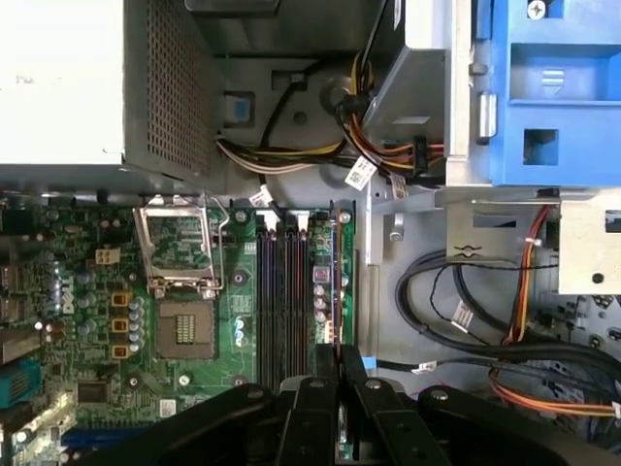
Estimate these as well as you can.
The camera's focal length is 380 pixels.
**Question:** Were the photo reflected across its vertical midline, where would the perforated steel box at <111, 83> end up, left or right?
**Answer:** Right.

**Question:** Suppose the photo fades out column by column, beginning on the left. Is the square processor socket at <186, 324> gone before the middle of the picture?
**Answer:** Yes.

